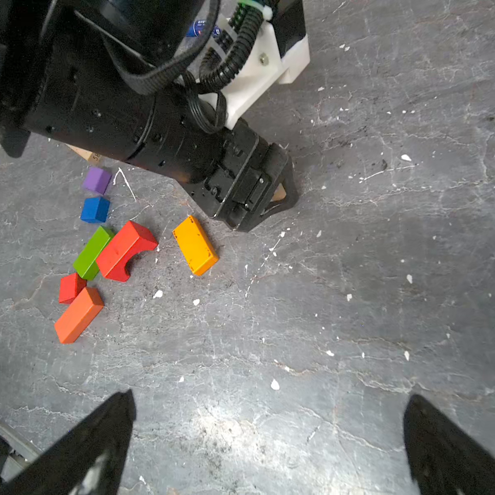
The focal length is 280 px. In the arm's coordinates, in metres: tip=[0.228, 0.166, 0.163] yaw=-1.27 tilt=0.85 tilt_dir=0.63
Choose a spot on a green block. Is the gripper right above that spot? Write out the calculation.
Green block: at (85, 265)
Going straight down, the gripper lands at: (329, 370)
Offset right in the image ~ -0.290 m
Offset up in the image ~ 0.111 m
Image right, in the arm's axes = (cos(yaw), sin(yaw)) = (cos(-1.27), sin(-1.27)) = (0.296, -0.955)
Image up, in the arm's axes = (-sin(yaw), cos(yaw)) = (0.955, 0.296)
Move = offset right * image right + offset up * image up = -0.290 * (0.296, -0.955) + 0.111 * (0.955, 0.296) = (0.020, 0.310) m
Target = tip + move = (0.228, 0.166) + (0.020, 0.310) = (0.248, 0.476) m
Distance to move = sqrt(0.020**2 + 0.310**2) = 0.311 m
Lined up (within 0.02 m)? 0.311 >= 0.02, so no
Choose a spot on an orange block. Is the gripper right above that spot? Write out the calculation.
Orange block: at (85, 306)
Going straight down, the gripper lands at: (329, 370)
Offset right in the image ~ -0.279 m
Offset up in the image ~ 0.062 m
Image right, in the arm's axes = (cos(yaw), sin(yaw)) = (cos(-1.27), sin(-1.27)) = (0.296, -0.955)
Image up, in the arm's axes = (-sin(yaw), cos(yaw)) = (0.955, 0.296)
Move = offset right * image right + offset up * image up = -0.279 * (0.296, -0.955) + 0.062 * (0.955, 0.296) = (-0.023, 0.285) m
Target = tip + move = (0.228, 0.166) + (-0.023, 0.285) = (0.205, 0.451) m
Distance to move = sqrt((-0.023)**2 + 0.285**2) = 0.286 m
Lined up (within 0.02 m)? 0.286 >= 0.02, so no
